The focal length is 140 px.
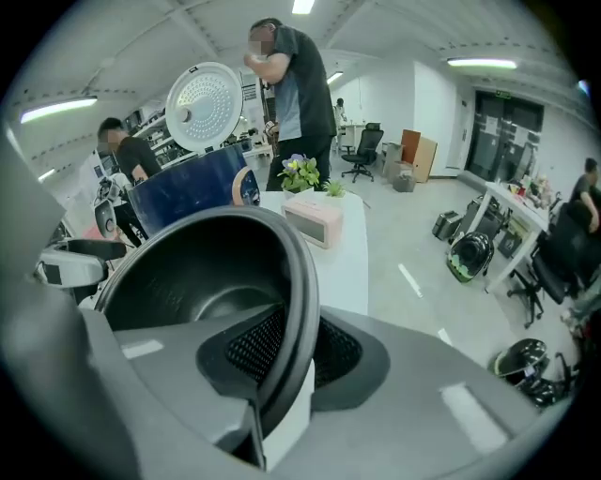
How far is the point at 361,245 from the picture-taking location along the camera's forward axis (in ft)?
0.936

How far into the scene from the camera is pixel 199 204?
0.211m

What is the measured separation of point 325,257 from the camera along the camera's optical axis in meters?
0.275

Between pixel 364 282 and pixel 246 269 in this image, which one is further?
pixel 364 282

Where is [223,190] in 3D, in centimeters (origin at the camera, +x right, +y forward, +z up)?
(-13.3, 23.2, 8.1)

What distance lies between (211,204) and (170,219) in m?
0.076

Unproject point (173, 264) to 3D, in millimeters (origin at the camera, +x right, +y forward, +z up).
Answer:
(-160, 146, -38)

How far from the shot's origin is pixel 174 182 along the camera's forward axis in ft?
0.564

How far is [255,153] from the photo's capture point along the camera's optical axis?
2151 millimetres

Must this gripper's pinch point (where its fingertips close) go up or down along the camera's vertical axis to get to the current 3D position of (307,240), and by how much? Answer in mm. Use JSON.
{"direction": "up", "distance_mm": 42}

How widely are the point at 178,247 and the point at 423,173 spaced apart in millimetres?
3561

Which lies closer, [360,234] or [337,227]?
[337,227]

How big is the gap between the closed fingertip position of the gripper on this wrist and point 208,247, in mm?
117

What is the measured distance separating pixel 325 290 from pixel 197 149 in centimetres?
50.9

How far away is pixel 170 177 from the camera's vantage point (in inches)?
6.52

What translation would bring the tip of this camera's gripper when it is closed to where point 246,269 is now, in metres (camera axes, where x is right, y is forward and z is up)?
(-0.053, 0.051, 0.013)

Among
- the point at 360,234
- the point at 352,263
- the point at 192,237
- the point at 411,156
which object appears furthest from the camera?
the point at 411,156

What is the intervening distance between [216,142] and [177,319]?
0.438 m

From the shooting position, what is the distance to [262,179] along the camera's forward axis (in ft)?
10.124

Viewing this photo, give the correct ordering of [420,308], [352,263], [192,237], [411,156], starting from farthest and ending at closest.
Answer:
[411,156] > [420,308] > [352,263] > [192,237]

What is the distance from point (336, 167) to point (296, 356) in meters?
3.619

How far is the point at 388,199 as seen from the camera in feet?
6.244

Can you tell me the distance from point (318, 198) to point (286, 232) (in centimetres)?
28.2

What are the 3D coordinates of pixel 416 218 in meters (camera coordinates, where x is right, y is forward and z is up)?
(1.504, 1.498, 0.213)

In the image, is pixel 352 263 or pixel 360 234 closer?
pixel 352 263

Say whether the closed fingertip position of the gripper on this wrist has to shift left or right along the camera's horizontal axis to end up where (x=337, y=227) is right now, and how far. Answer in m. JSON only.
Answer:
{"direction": "right", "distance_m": 0.083}

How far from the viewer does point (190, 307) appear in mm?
153
